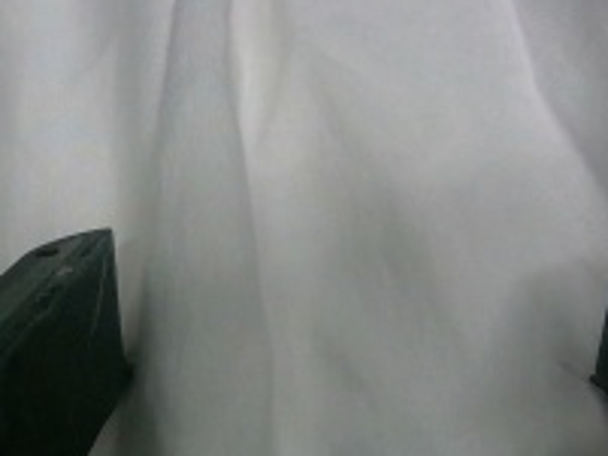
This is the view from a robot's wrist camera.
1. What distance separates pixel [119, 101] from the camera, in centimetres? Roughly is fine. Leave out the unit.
15
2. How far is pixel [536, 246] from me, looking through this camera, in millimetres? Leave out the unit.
129
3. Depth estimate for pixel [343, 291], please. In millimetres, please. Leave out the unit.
128
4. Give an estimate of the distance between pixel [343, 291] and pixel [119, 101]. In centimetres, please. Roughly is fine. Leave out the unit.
7
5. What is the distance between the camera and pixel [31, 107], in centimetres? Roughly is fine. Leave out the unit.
14
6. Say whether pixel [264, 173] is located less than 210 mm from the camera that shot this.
Yes.
